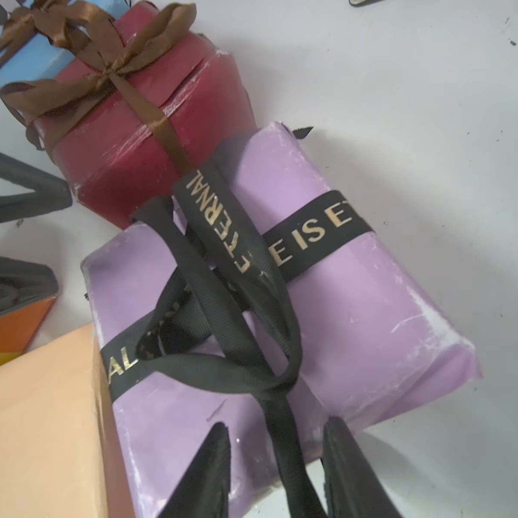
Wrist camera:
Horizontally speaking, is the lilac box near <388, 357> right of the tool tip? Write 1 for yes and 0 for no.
1
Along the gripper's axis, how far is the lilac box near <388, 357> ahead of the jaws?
roughly 0.7 inches
